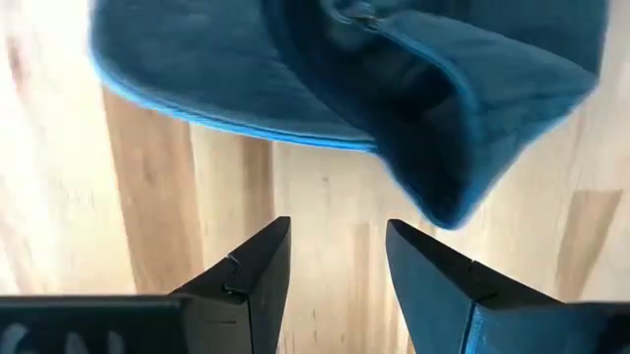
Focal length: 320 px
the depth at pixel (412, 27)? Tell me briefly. The z-distance from the camera to pixel (412, 27) is 5.4 in.
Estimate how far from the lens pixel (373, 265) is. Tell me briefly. Seen from the camera, pixel (373, 265) lies at a depth of 8.1 in.
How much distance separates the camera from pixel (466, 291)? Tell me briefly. From the viewpoint of this photo, pixel (466, 291) is 2.5 in away.
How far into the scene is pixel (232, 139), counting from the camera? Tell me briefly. From where the picture was taken, pixel (232, 139) is about 7.0 in away.
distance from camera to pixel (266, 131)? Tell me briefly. The z-distance from the camera to pixel (266, 131) is 5.2 in.
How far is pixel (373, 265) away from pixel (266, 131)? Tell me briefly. Measured in 3D, the distance from pixel (373, 265) to pixel (266, 131) is 4.7 in.
